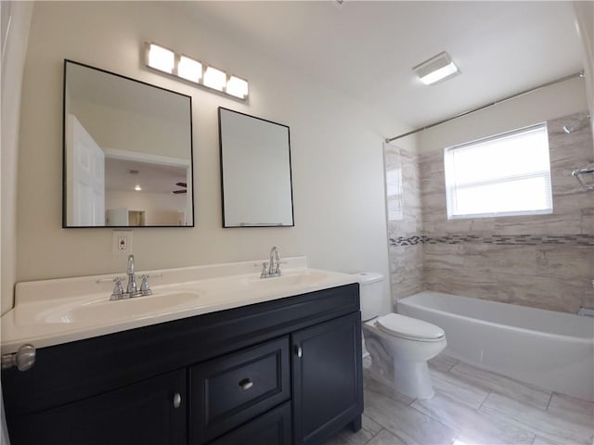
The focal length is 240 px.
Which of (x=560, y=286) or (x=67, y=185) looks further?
(x=560, y=286)

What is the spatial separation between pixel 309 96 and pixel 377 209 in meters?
1.20

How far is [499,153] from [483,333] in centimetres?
179

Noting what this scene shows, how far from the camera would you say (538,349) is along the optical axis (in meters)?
1.69

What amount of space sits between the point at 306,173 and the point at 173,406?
5.07 ft

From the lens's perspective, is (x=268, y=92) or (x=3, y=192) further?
(x=268, y=92)

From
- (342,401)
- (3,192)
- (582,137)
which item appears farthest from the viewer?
(582,137)

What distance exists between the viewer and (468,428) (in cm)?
136

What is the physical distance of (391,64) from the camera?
1.85m

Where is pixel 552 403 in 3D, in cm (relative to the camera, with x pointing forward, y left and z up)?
(152, -160, -114)

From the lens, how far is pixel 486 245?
8.14 feet

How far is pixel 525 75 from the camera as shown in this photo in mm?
2006

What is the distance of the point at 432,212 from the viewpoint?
2902 millimetres

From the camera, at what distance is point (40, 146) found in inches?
40.3

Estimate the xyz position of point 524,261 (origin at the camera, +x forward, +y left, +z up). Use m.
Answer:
(2.26, -2.12, -0.37)

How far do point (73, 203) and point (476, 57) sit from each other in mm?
2676

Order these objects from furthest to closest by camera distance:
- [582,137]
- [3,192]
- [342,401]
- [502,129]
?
[502,129], [582,137], [342,401], [3,192]

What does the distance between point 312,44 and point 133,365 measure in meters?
1.96

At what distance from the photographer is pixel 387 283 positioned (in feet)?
7.97

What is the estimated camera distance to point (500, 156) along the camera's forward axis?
2.49 metres

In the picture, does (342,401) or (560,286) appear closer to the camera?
(342,401)

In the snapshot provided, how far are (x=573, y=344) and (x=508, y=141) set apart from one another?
6.09 feet

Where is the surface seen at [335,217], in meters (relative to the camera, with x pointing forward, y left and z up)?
(2.04, -0.32, 0.04)
